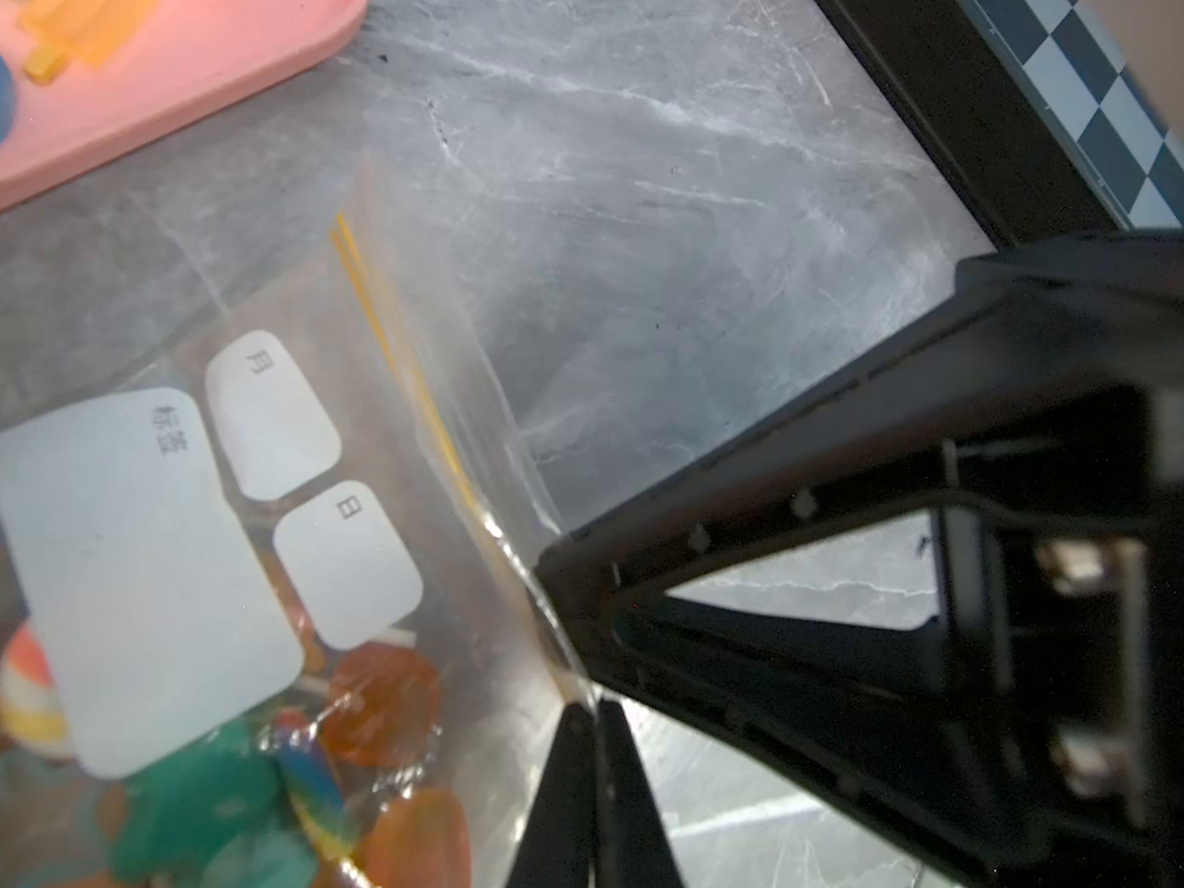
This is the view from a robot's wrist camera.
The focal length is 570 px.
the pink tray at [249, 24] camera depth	6 inches
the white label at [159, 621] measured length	2 inches
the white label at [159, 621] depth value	4 inches
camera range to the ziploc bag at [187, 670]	4 inches
